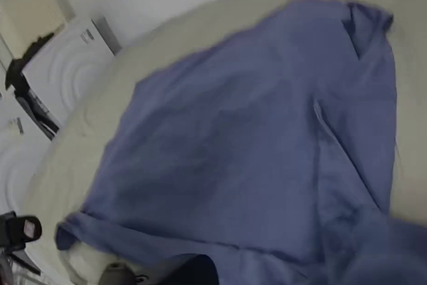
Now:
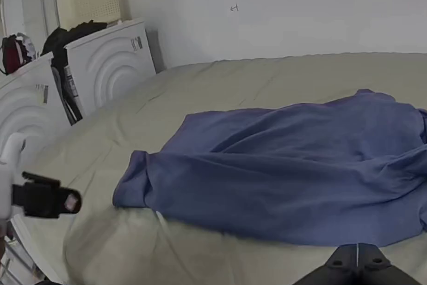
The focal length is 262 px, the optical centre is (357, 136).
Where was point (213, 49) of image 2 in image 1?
[160, 10]
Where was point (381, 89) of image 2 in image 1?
out of view
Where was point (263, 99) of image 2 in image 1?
[201, 41]
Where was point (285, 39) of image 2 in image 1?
out of view
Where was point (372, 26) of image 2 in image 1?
out of view
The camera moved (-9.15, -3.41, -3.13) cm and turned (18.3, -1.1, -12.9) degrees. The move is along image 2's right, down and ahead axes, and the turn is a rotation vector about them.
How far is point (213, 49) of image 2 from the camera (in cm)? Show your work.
Match in image 1: (160, 10)
Lens distortion: too large to triangulate
Depth ≈ 128.8 cm
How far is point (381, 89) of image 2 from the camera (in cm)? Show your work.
Match in image 1: out of view, so can't triangulate
Depth ≈ 67.8 cm
